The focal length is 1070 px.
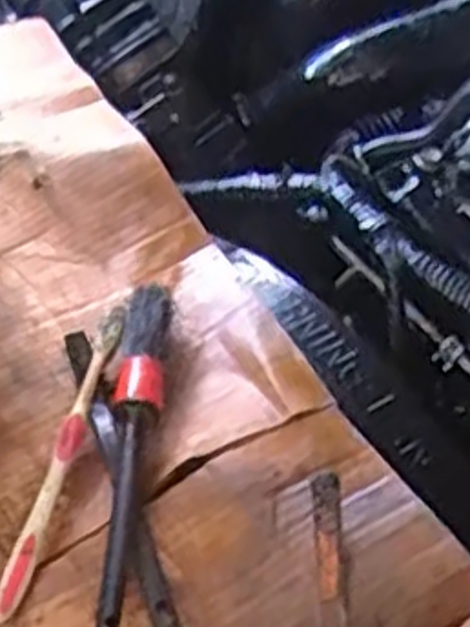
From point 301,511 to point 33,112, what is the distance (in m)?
0.340

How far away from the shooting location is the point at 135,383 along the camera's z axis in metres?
0.537

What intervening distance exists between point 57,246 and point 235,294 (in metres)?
0.112

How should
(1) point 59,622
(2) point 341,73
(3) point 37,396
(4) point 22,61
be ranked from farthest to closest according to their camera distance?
(2) point 341,73
(4) point 22,61
(3) point 37,396
(1) point 59,622

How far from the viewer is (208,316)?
0.598 meters

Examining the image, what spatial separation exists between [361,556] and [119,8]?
461 millimetres

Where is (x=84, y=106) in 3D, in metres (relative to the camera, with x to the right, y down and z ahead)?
(-0.099, -0.136, 0.697)

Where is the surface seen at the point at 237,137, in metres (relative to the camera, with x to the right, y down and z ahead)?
(0.002, -0.134, 0.814)

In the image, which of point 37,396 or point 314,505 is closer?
point 314,505

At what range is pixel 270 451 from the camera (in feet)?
1.720

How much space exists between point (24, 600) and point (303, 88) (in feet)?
1.665

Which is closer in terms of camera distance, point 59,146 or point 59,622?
point 59,622

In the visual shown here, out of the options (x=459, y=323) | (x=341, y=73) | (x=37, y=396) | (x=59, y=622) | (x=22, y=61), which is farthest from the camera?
(x=341, y=73)

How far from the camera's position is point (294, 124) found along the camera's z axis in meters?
0.862

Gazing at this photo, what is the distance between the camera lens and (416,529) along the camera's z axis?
493 millimetres

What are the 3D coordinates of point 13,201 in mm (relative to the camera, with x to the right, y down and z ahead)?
(-136, -69, 647)

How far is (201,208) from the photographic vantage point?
70.7 cm

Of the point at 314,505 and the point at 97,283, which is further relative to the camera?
the point at 97,283

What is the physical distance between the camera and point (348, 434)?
534 mm

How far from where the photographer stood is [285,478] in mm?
514

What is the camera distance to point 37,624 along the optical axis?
482 mm

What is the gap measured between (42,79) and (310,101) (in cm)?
23.4

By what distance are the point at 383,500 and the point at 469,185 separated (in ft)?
0.866
